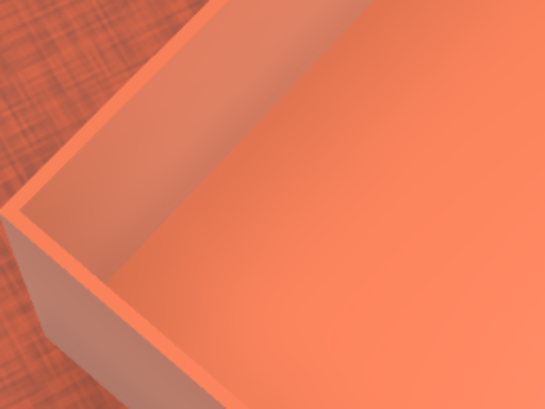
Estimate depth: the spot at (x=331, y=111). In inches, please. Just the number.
11.8

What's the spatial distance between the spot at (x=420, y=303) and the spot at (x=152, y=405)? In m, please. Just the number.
0.077

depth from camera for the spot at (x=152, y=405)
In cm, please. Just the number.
24.1

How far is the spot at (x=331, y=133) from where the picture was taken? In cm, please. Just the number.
29.7

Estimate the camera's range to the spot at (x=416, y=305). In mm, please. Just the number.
283

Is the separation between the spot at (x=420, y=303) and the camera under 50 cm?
yep

